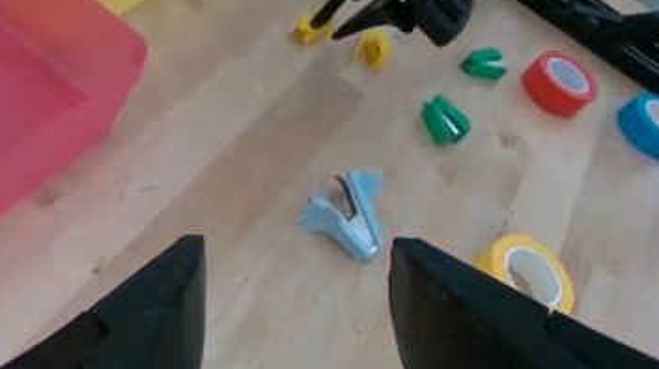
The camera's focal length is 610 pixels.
depth reading for the point at x=370, y=366: 36.0 cm
depth reading for the point at x=243, y=161: 40.1 cm
depth reading for the point at x=419, y=254: 9.9 cm
depth reading for the point at x=167, y=28: 43.8 cm
depth reading for the point at x=351, y=112: 47.3 cm
depth reading for the point at x=361, y=176: 40.1 cm
camera-to-point at x=434, y=237 distance: 43.7 cm
the point at x=243, y=161 to the point at x=351, y=112 straight line: 11.1 cm
